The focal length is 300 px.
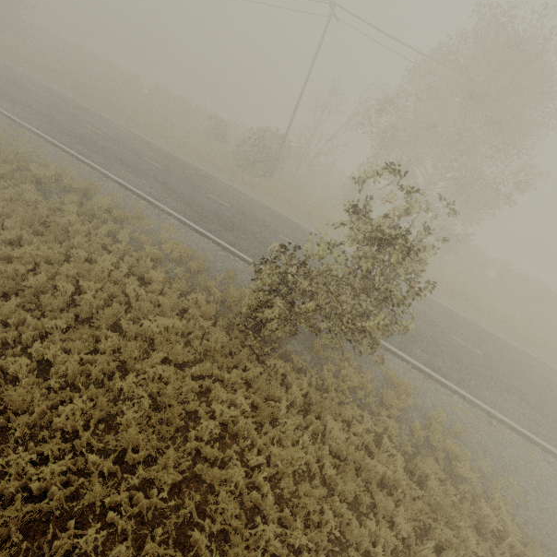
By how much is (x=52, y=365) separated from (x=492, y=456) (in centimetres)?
1283

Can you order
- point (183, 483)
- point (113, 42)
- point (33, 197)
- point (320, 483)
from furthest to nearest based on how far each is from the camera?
point (113, 42) > point (33, 197) > point (320, 483) > point (183, 483)

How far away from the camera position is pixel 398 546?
21.0ft

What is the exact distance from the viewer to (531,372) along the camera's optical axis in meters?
14.2

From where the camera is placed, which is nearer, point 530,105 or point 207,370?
point 207,370

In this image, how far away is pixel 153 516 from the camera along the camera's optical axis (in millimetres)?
5358

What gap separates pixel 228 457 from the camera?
6.48 m

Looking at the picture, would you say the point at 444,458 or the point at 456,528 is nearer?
the point at 456,528

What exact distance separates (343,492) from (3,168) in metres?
16.1

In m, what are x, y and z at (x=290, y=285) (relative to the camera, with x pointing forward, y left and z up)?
(8.12, -0.31, -0.19)

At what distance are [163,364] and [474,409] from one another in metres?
10.9

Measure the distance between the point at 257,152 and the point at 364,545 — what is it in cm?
2347

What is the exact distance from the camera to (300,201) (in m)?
23.4

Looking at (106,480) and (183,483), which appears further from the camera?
(183,483)

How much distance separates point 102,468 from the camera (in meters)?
5.47

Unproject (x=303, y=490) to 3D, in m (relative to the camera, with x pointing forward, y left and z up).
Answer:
(6.53, -0.56, -4.71)

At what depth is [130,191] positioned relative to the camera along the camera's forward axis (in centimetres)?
1463

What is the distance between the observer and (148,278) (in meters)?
10.2

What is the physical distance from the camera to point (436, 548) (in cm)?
668

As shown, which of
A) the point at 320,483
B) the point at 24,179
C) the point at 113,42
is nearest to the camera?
the point at 320,483
